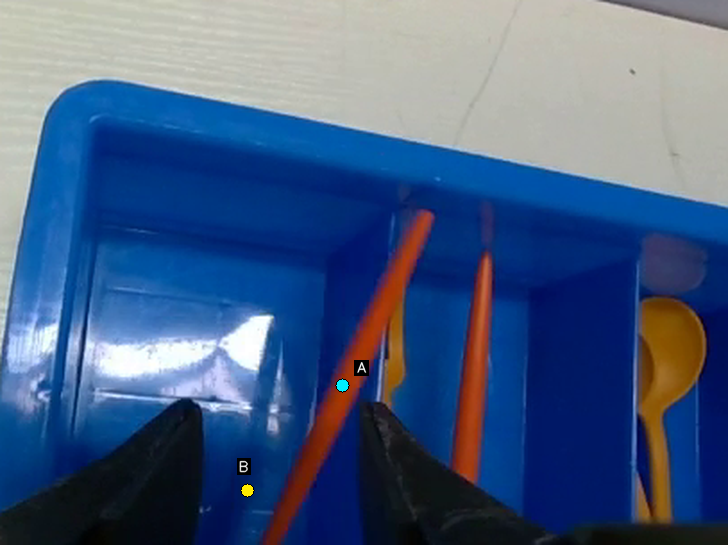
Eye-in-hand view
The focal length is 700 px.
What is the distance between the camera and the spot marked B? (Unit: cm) 22.4 cm
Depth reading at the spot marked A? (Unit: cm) 19.5 cm
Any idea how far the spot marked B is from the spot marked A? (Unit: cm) 5.9 cm
